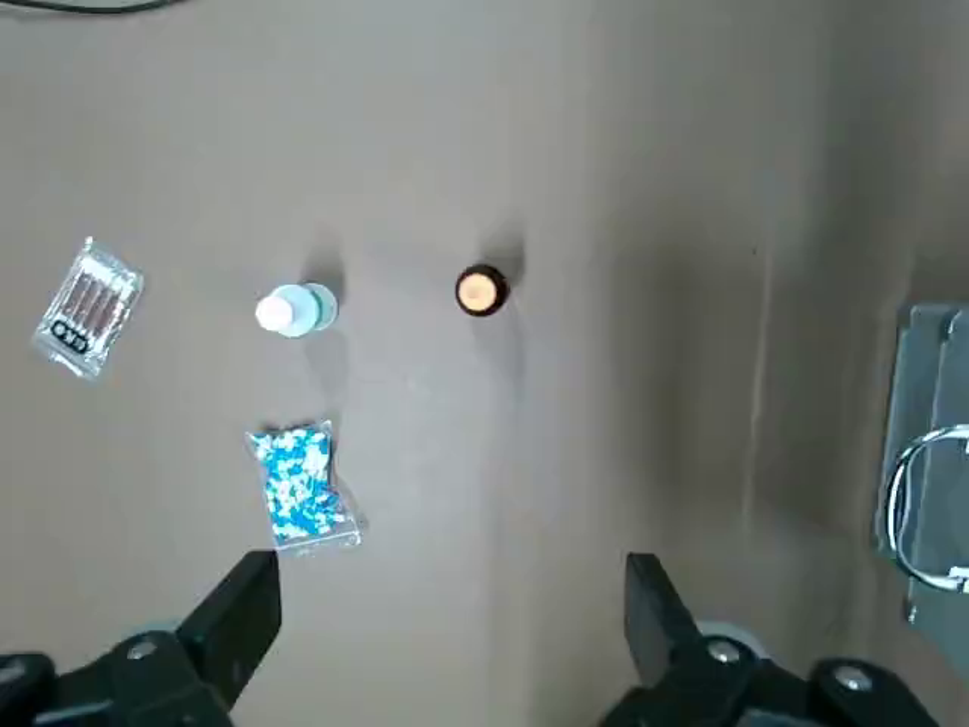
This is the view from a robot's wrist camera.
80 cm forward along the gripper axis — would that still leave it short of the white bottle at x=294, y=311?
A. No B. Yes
A. No
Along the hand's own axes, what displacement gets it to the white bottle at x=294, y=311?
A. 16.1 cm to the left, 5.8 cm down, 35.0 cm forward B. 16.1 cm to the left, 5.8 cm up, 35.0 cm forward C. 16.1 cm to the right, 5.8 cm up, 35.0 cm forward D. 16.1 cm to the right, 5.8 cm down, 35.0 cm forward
B. 16.1 cm to the left, 5.8 cm up, 35.0 cm forward
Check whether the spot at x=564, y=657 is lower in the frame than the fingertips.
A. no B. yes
B. yes
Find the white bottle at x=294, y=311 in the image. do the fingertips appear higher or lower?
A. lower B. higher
A. lower
